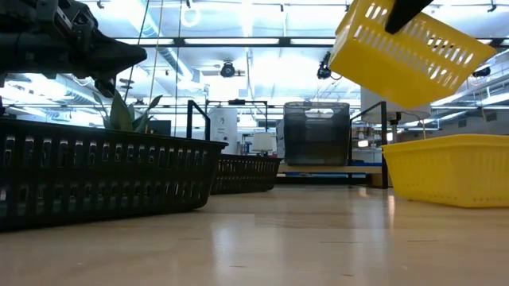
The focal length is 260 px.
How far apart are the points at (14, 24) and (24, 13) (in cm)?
2.0
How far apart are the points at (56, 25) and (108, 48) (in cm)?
8.1
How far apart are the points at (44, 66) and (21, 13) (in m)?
0.081
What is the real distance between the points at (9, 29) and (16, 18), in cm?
2.5
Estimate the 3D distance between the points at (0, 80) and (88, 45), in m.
0.149
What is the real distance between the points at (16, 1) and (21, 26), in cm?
3.3
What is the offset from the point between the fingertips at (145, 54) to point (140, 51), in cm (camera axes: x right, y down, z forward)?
-0.4, -0.2, -0.9
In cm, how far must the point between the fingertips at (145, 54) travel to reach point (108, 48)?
4.9
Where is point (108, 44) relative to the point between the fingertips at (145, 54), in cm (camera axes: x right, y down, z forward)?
-4.4, -0.8, -2.2
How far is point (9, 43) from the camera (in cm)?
34.7
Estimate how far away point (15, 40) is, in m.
0.348
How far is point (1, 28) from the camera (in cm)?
37.4
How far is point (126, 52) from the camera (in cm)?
38.1
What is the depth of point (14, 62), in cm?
35.5
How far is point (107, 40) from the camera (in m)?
0.376
